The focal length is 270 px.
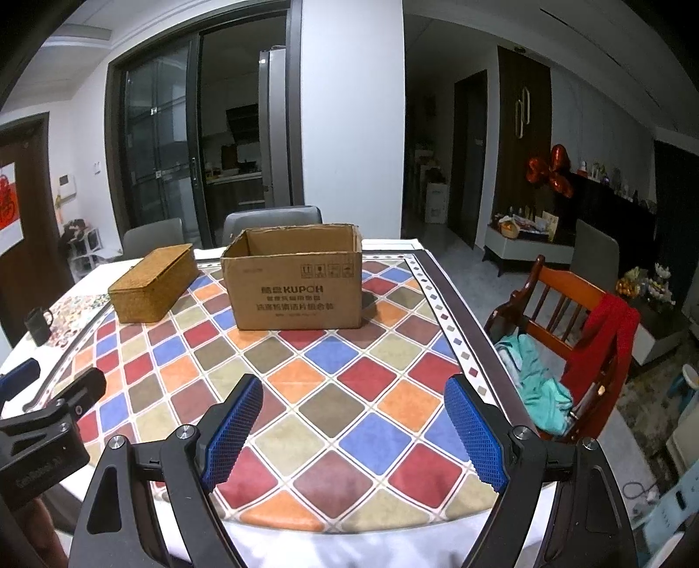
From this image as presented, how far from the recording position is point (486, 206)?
2.423m

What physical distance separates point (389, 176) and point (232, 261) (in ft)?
4.382

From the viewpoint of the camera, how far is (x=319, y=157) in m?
1.394

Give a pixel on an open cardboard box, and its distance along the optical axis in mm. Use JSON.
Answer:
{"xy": [297, 280], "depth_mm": 424}

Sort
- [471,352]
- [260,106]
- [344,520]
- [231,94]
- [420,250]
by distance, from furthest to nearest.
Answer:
[231,94] → [260,106] → [420,250] → [471,352] → [344,520]

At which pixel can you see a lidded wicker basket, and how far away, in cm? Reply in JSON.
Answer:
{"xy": [153, 284], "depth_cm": 47.7}

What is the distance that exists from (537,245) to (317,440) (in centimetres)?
261.5

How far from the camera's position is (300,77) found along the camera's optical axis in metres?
1.115

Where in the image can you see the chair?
(564, 302)

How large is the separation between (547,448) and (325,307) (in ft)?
1.358

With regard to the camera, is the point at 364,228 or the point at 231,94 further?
the point at 231,94

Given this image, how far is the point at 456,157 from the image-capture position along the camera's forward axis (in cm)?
302.0

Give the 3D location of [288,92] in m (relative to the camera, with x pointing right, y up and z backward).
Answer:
(-0.372, 1.186, -1.169)

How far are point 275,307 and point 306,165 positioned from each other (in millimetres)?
1261

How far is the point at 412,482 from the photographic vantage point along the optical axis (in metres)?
0.247

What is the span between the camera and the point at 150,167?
1.375 meters

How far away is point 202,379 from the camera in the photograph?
0.373 m

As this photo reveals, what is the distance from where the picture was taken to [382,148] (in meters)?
1.380

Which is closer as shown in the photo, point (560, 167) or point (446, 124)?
point (560, 167)

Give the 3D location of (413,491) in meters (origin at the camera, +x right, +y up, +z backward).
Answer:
(0.066, -0.209, -0.236)
